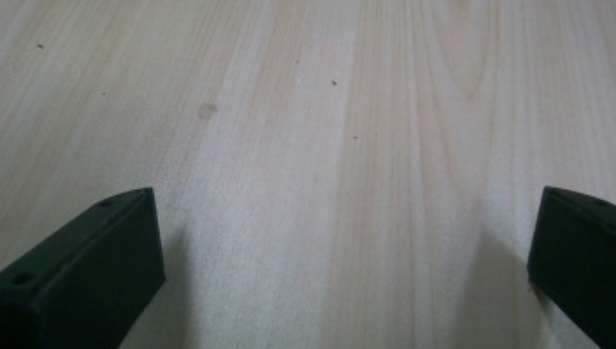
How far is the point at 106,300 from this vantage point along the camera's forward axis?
6.9 centimetres

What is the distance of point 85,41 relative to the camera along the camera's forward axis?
13.2 centimetres

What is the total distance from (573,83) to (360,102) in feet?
0.235

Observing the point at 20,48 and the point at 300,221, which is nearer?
the point at 300,221

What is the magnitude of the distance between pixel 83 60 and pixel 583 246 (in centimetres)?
15.0

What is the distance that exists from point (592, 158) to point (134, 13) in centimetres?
16.0

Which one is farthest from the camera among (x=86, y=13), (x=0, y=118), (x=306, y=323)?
(x=86, y=13)

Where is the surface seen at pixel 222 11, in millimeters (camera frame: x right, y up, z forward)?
(-31, 60, 139)

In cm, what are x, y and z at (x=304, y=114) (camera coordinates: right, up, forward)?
(-0.1, 1.9, 11.9)

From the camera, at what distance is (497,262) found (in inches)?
3.88

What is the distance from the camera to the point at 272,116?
119 mm

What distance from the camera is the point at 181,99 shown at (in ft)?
0.398

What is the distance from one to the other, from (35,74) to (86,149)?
0.038m

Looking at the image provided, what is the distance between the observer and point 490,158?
11.2 cm

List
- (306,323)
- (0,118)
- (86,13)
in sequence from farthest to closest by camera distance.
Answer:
(86,13) > (0,118) > (306,323)

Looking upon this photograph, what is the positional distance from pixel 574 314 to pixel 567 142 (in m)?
0.061

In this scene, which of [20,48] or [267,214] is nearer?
[267,214]

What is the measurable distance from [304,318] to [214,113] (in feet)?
0.219

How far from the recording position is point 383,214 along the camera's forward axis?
0.342 ft

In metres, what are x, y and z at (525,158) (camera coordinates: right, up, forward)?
(0.065, 0.005, 0.113)

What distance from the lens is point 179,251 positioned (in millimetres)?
99

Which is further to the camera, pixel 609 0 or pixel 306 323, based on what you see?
pixel 609 0

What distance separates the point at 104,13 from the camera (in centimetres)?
13.9
